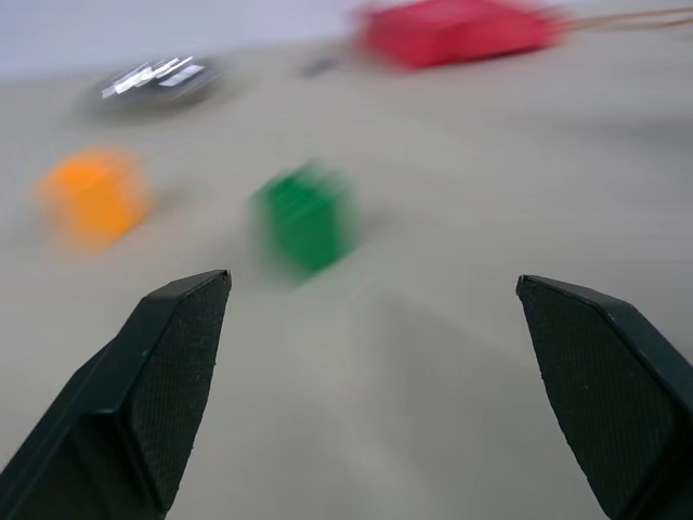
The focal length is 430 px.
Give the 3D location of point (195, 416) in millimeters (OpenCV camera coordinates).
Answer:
(-28, 29, 79)

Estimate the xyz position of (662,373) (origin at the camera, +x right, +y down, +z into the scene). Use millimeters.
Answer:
(46, 16, 62)

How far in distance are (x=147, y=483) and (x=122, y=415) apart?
1.4 cm

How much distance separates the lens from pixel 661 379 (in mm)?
61

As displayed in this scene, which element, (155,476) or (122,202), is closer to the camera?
(155,476)

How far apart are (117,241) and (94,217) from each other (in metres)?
0.027

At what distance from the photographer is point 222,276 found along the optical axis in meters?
0.100

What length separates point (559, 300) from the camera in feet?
0.276

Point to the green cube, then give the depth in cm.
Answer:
[304, 216], 18.8 cm

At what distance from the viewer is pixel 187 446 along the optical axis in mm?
75

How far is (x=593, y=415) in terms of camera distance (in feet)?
0.245

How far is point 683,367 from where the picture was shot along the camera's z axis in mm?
62

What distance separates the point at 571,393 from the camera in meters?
0.081

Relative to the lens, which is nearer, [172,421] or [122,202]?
[172,421]

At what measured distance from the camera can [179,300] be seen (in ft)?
0.241

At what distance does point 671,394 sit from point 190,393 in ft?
0.248

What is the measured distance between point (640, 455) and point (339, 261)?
5.58 inches

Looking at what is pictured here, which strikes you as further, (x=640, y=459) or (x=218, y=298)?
(x=218, y=298)
